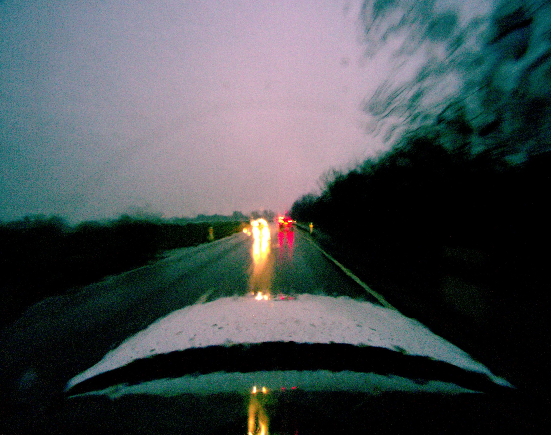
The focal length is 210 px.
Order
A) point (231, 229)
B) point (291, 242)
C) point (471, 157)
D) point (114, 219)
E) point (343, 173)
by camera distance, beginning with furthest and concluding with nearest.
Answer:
point (231, 229) > point (291, 242) > point (343, 173) > point (114, 219) > point (471, 157)

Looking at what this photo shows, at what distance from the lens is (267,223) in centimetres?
3745

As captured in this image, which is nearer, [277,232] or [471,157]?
[471,157]

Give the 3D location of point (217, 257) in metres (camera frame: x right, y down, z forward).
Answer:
(-2.47, 1.66, 8.30)

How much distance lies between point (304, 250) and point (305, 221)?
10.8m

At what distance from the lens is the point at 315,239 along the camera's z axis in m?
20.2

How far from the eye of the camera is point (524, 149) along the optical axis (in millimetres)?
10670

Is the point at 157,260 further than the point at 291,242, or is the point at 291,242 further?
the point at 291,242

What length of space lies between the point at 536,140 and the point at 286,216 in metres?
19.1

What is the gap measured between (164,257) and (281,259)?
18.4 feet

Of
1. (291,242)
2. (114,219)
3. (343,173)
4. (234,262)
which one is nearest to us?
(234,262)

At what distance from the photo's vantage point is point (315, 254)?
843 cm

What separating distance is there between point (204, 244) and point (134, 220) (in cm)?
502

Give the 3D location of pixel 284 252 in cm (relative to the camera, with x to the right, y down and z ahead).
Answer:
(22, 155, 888)

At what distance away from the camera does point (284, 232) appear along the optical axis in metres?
24.7

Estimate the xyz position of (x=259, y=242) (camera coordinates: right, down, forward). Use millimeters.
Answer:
(-1274, 1692, 13390)

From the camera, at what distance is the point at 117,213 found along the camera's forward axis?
13230 mm

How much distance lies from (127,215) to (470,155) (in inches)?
754

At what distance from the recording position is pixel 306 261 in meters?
7.17

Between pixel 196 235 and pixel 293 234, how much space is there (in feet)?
61.6

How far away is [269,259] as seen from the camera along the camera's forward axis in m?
7.81

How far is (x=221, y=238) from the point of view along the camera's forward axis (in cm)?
1707

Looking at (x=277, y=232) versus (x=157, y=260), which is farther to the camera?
(x=277, y=232)
